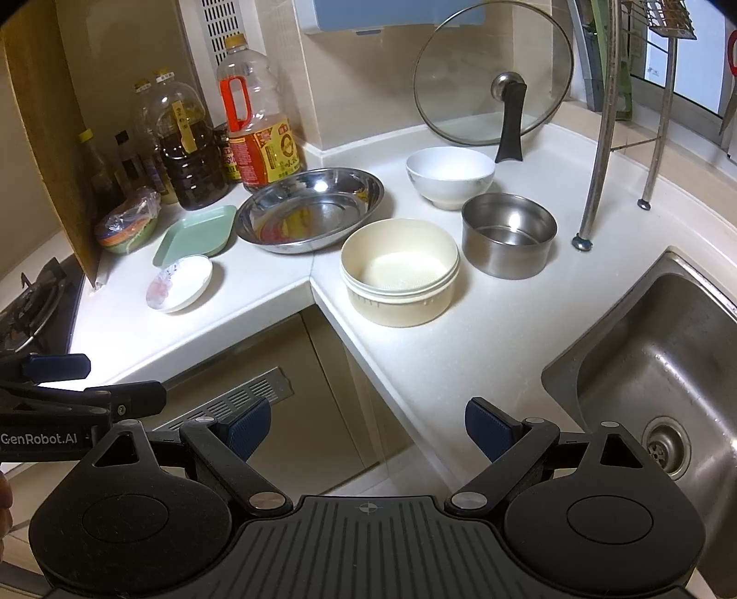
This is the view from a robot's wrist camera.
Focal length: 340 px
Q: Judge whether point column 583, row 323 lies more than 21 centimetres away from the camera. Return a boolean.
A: true
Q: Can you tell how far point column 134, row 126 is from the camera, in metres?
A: Close to 0.532 metres.
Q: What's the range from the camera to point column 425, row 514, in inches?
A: Close to 2.1 inches.
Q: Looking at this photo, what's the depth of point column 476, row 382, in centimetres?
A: Close to 27.7 centimetres.
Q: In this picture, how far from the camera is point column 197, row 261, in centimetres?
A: Looks like 43.0 centimetres.
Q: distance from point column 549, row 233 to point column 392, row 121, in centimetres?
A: Best guess: 36.2 centimetres.
